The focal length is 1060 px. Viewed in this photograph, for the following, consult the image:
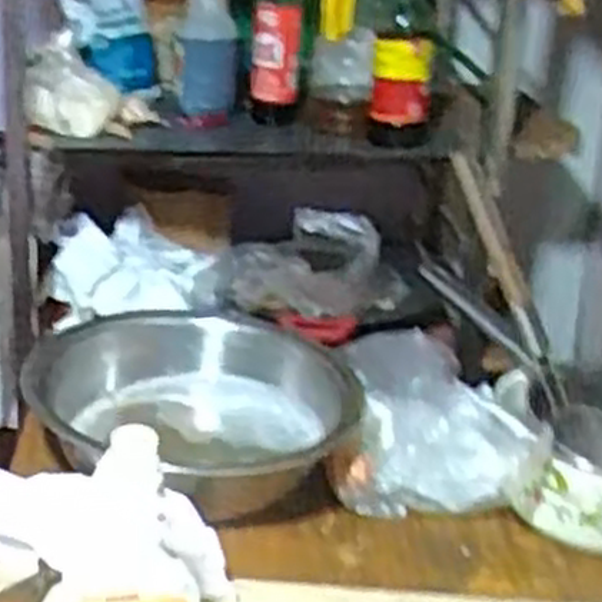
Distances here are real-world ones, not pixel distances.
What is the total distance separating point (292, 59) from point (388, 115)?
177 millimetres

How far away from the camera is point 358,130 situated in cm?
146.5

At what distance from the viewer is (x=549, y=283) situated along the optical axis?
2165mm

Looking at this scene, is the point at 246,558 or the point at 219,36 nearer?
the point at 246,558

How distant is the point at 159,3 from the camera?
1.992 m

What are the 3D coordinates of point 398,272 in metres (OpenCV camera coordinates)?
(0.148, -0.044, 1.691)

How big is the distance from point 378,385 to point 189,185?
792 mm

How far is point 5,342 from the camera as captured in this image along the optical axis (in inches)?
59.15

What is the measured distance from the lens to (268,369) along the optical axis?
115.2cm

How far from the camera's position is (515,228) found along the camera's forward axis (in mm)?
2140

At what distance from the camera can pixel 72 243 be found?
1.652 meters

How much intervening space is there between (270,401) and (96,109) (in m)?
0.507

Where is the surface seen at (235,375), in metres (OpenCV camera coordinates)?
(-0.072, 0.081, 1.157)

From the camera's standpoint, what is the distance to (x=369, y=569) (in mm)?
964

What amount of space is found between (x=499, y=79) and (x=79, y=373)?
78.9 centimetres

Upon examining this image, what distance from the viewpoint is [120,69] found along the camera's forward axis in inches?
61.58

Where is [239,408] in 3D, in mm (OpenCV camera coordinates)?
(-66, 114, 1125)

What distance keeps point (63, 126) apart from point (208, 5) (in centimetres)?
28.7

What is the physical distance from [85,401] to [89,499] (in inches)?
16.42
